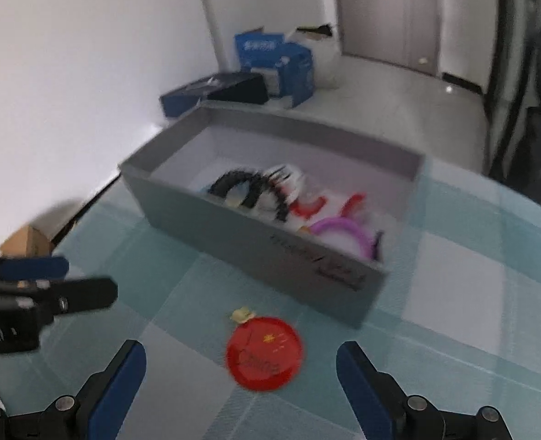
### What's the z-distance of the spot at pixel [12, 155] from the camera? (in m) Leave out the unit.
0.559

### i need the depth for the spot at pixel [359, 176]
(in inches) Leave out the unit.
7.6

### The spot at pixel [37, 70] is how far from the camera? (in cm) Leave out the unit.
53.6

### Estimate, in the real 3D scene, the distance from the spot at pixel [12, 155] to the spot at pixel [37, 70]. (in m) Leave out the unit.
0.273

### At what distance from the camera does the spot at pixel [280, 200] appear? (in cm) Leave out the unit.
19.3

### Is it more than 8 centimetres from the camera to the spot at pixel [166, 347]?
Yes

